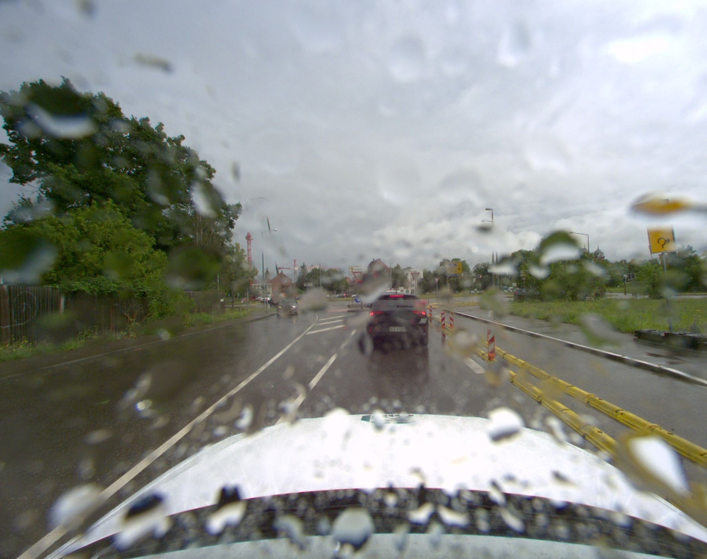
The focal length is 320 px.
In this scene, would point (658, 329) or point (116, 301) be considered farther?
point (116, 301)

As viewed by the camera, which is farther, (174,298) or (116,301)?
(174,298)

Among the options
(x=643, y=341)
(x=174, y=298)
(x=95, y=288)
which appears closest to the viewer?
(x=643, y=341)

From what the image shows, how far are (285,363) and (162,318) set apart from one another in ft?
41.5

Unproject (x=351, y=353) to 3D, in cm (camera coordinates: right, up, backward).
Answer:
(-1, -189, -831)

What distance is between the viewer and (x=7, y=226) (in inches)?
792

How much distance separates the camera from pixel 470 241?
3013cm

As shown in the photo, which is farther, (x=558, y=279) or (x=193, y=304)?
(x=558, y=279)

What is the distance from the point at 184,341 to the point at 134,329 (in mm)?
2288

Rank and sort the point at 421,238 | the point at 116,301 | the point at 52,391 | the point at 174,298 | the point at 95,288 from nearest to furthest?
the point at 52,391 < the point at 95,288 < the point at 116,301 < the point at 174,298 < the point at 421,238

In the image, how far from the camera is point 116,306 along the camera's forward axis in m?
14.4

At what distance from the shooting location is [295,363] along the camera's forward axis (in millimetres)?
7191

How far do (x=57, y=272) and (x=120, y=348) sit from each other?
26.3ft

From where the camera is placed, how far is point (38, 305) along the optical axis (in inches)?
435

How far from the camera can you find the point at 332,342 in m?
10.0

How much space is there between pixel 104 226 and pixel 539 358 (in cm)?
1947

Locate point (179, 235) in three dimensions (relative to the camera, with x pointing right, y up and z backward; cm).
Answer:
(-1194, 297, -2389)

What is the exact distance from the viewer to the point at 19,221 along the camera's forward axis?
63.6 ft

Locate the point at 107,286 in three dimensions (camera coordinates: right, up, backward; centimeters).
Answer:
(-942, -29, -1347)

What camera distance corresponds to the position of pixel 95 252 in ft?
53.1

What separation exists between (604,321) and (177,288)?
19.3 m

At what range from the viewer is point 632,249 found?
752 cm

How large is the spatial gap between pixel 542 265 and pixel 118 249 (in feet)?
104
